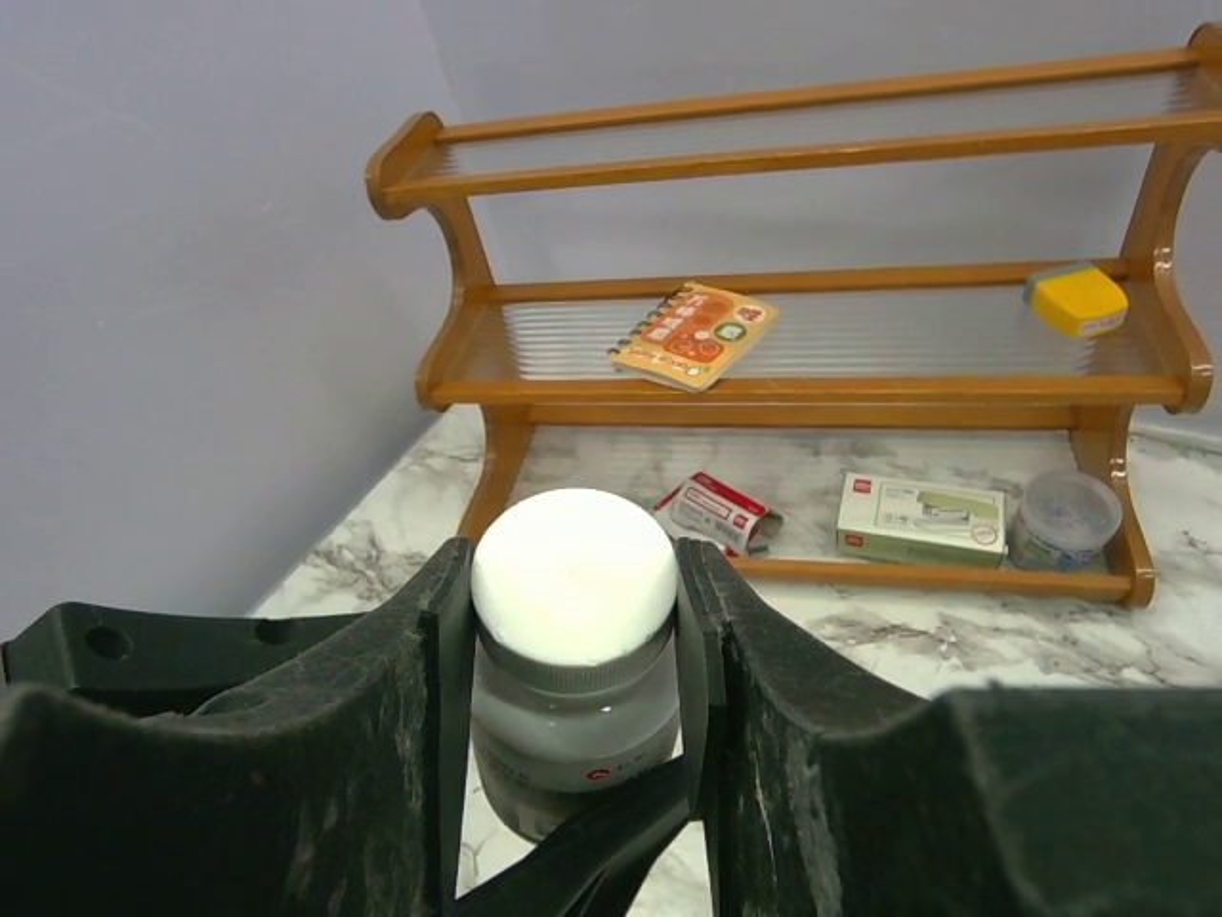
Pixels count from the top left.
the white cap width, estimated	3.2 cm
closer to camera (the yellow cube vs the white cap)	the white cap
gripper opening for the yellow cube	5.5 cm
